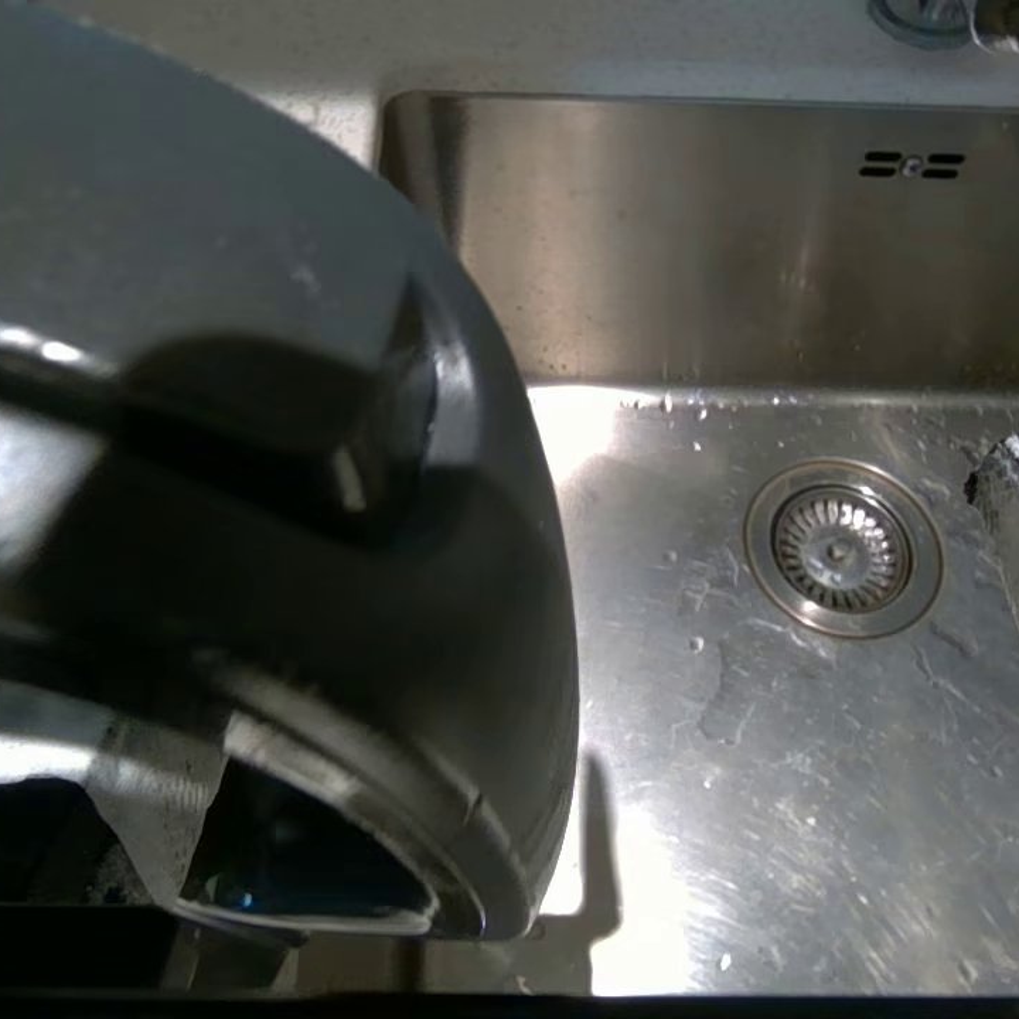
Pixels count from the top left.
Along the viewing direction, how far away is the drain at pixel <839, 535>?
54.2cm.
how wide is the drain at pixel <839, 535>, more than 30cm?
No.
